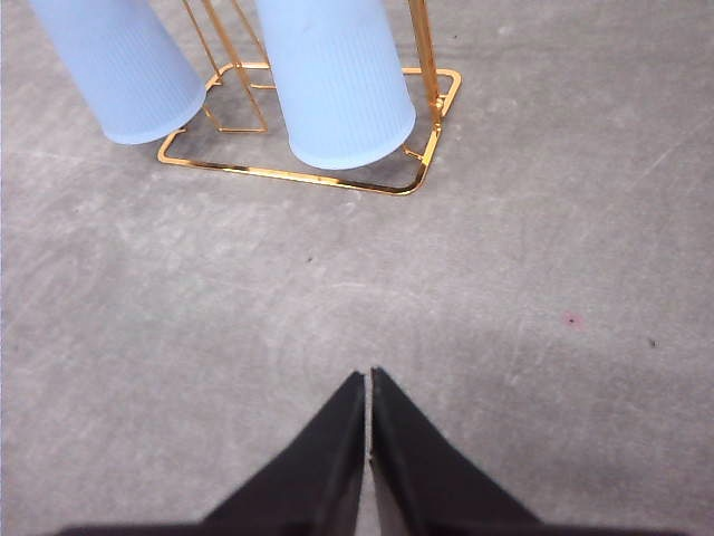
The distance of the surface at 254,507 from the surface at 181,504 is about 21.6 centimeters.
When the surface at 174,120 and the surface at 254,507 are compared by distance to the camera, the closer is the surface at 254,507.
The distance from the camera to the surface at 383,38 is 27.3 centimeters.
